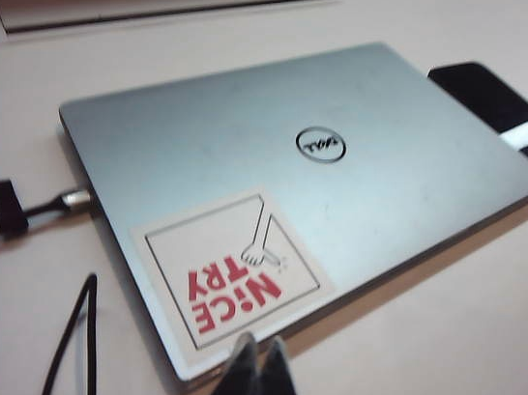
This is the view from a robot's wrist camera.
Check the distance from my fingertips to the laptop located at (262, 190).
20.8 centimeters
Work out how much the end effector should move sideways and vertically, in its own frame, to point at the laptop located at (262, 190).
left: 2.1 centimeters; down: 7.0 centimeters
